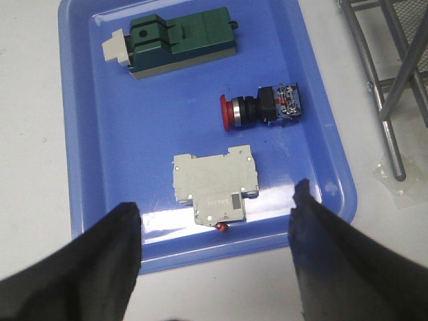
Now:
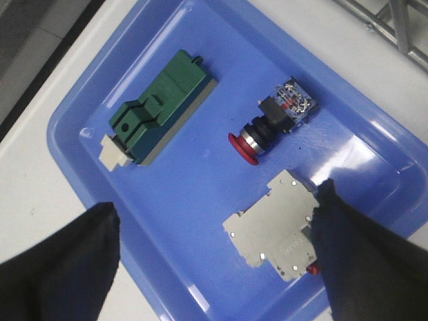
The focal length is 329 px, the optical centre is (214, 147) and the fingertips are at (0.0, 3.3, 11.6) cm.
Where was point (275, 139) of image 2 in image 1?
[253, 122]
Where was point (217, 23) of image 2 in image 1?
[264, 10]
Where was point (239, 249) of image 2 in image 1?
[175, 181]
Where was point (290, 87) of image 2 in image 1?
[290, 91]
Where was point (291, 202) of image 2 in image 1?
[237, 171]
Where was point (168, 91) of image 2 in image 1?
[195, 31]
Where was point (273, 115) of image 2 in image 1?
[265, 102]
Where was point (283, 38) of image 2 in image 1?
[309, 52]
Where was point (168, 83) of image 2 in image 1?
[199, 25]
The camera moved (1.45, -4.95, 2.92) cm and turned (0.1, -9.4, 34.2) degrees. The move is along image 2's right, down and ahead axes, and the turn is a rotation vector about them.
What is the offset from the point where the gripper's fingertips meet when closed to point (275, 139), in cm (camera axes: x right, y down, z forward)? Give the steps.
In image 1: (253, 122)
Lens distortion: small
With the camera's turn undone = (253, 122) rotated by (-0.1, 9.4, -34.2) degrees = (284, 88)
Shift in y = 88 − 139 = -51 px
Pixels from centre = 88 − 147 = -59 px
Depth = (focal length × move down − pixels from centre × move ahead) / shift = (329 × (-4.95) − (-59) × 2.92) / (-51) = (-1628.55 − (-172.28)) / (-51) = -1456.27 / (-51) = 28.6 cm
Right of the camera = (x − centre x) × depth / focal length = (275 − 214) × 28.6 / 329 = 5.3 cm
Down from the camera = (y − centre y) × depth / focal length = (139 − 147) × 28.6 / 329 = -0.7 cm
Offset = (right, down, depth) − fingertips = (5.3, -0.7, 28.6) − (0.0, 3.3, 11.6) = (5.3, -4.0, 17.0) cm
Is that point where the fingertips would close? no
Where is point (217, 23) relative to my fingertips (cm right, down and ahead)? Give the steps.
In image 1: (264, 10)
Lens distortion: small
With the camera's turn undone = (264, 10) rotated by (-0.1, 9.4, -34.2) degrees = (229, -12)
Shift in y = -12 − 23 = -35 px
Pixels from centre = -12 − 147 = -159 px
Depth = (focal length × move down − pixels from centre × move ahead) / shift = (329 × (-4.95) − (-159) × 2.92) / (-35) = (-1628.55 − (-464.28)) / (-35) = -1164.27 / (-35) = 33.3 cm
Right of the camera = (x − centre x) × depth / focal length = (217 − 214) × 33.3 / 329 = 0.3 cm
Down from the camera = (y − centre y) × depth / focal length = (23 − 147) × 33.3 / 329 = -12.6 cm
Offset = (right, down, depth) − fingertips = (0.3, -12.6, 33.3) − (0.0, 3.3, 11.6) = (0.3, -15.9, 21.7) cm
Is that point where the fingertips would close? no
